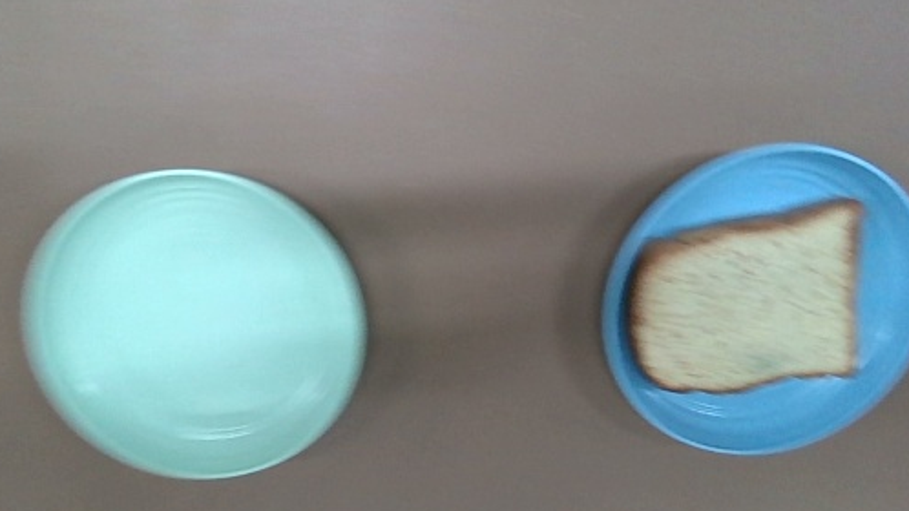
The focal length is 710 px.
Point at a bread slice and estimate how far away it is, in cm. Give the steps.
Location: (745, 302)
Edge pixels: (629, 319), (857, 285)
Apparent span = sqrt((857 - 629)^2 + (319 - 285)^2) = 231 px
Physical span ≈ 13.8 cm
Distance = focal length * physical span / apparent span = 710 * 13.8 / 231 = 42.4 cm
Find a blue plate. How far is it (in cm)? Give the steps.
Location: (762, 181)
Edge pixels: (648, 420), (889, 178)
Apparent span = sqrt((889 - 648)^2 + (420 - 178)^2) = 342 px
Physical span ≈ 19.8 cm
Distance = focal length * physical span / apparent span = 710 * 19.8 / 342 = 41.1 cm
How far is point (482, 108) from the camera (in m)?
0.413
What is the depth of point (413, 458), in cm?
47.9
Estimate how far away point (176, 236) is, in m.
0.426
